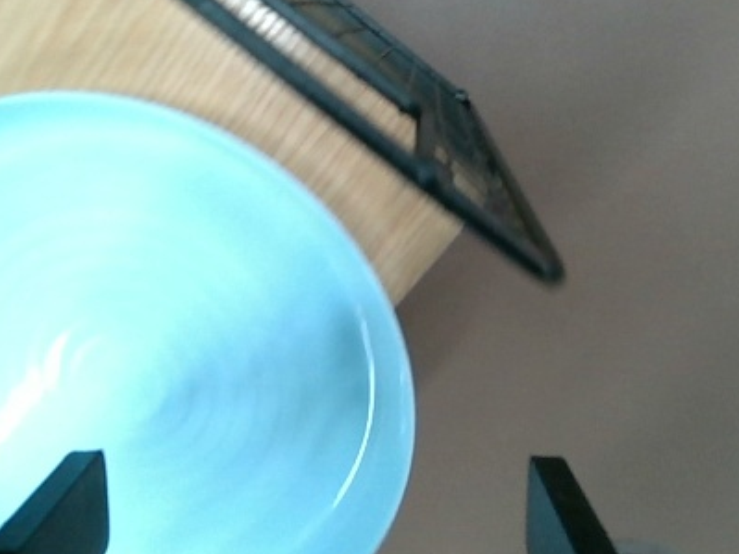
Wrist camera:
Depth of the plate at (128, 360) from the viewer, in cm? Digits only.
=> 21.9
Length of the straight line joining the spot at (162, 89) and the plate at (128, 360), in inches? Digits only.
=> 3.2
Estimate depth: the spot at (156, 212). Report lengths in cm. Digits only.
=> 20.1
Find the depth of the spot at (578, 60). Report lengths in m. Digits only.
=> 0.339
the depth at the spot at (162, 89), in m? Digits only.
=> 0.195
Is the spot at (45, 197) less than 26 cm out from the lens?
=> Yep.
